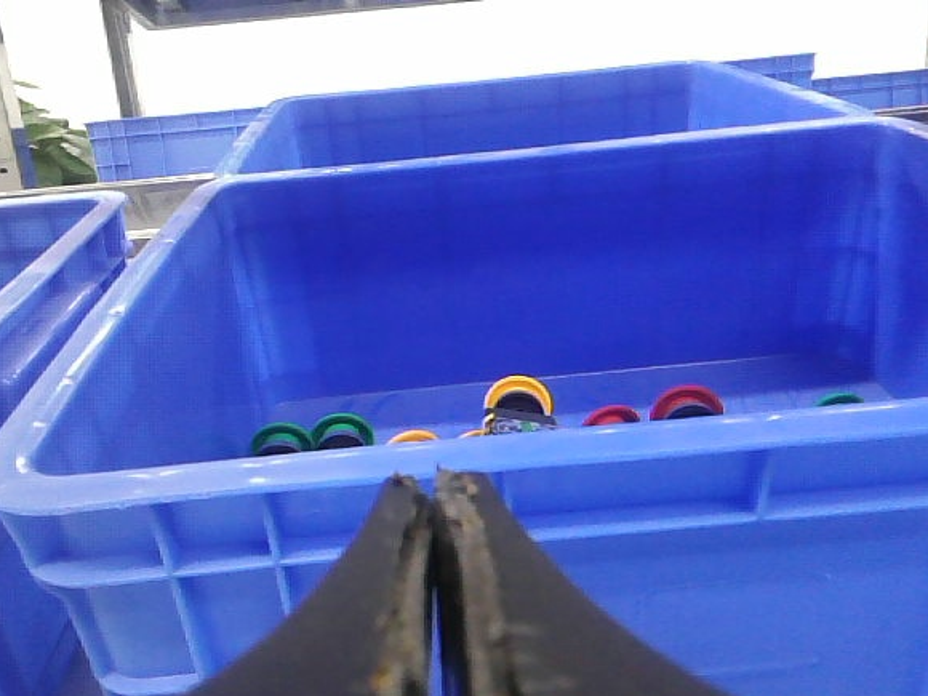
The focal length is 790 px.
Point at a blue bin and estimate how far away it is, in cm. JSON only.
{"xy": [754, 264], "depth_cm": 51.5}
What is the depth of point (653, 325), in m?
0.53
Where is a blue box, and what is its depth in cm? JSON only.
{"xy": [519, 112], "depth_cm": 74.5}
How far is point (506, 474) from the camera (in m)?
0.21
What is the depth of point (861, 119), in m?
0.48
